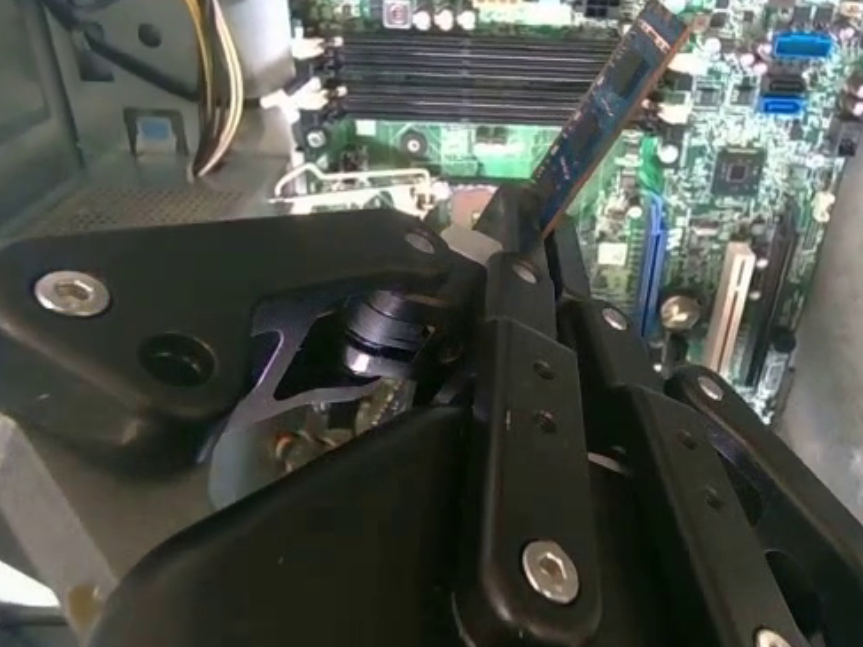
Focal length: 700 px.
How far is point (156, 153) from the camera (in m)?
0.324
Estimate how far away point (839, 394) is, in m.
0.322
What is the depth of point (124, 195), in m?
0.285
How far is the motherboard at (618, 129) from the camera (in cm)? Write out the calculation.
True size ~ 25.0 cm
Edge pixels: (292, 14), (832, 205)
Apparent size = sqrt((832 - 292)**2 + (205 - 14)**2) = 573 px
Depth = focal length * true size / apparent size = 700 * 25.0 / 573 = 30.5 cm
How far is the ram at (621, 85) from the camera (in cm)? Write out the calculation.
True size ~ 4.9 cm
Edge pixels: (538, 207), (671, 12)
Apparent size = sqrt((671 - 538)**2 + (207 - 12)**2) = 236 px
Depth = focal length * true size / apparent size = 700 * 4.9 / 236 = 14.5 cm
